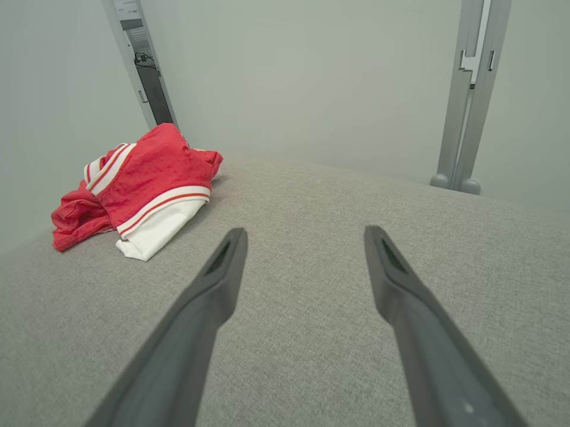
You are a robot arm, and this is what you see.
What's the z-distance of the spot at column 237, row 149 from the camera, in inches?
40.8
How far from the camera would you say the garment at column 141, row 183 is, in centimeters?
37.2
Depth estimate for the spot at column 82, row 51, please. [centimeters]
71.7
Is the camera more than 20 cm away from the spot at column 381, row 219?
Yes
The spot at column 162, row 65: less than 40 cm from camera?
No
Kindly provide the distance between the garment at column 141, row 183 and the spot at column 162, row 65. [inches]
34.6
